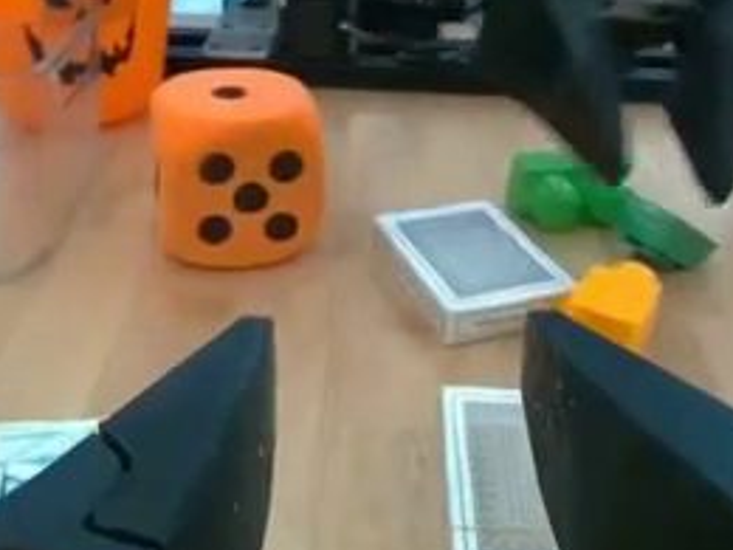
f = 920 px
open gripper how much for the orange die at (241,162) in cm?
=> 7.9
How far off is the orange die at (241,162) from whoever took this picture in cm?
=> 42.7
